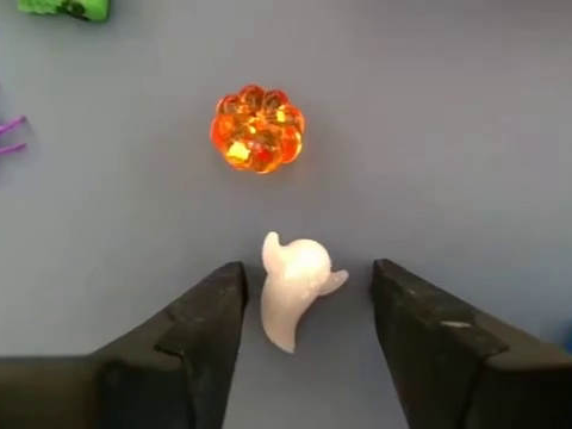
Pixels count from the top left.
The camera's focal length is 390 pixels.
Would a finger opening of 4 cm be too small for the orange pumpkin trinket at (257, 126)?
Nope.
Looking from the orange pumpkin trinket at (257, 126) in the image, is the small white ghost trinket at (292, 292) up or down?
Down.
